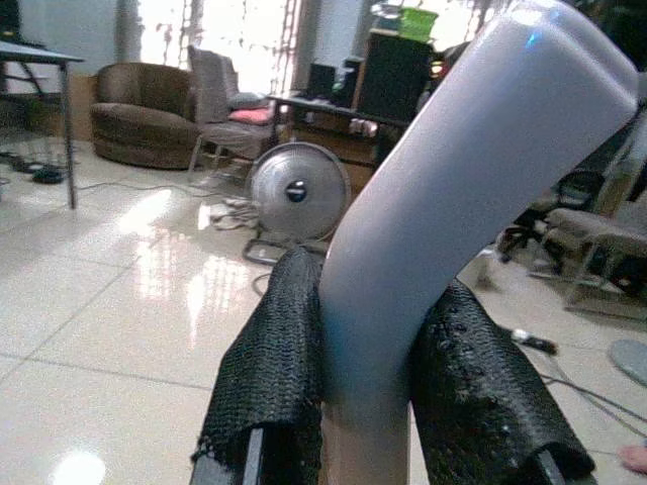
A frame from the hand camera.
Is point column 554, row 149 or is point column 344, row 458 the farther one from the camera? Point column 344, row 458
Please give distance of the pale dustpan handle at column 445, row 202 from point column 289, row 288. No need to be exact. Approx. 33 mm
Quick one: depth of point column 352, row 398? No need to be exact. Approx. 78 mm
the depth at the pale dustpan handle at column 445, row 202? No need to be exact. Approx. 64 mm
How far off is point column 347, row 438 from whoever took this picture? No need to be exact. Approx. 83 mm
